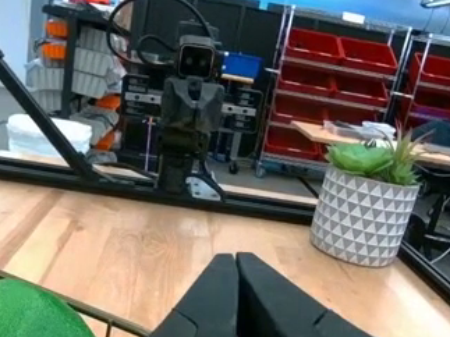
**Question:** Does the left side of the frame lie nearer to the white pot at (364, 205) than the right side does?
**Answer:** No.

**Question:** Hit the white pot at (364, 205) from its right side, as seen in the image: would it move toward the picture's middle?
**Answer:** Yes.

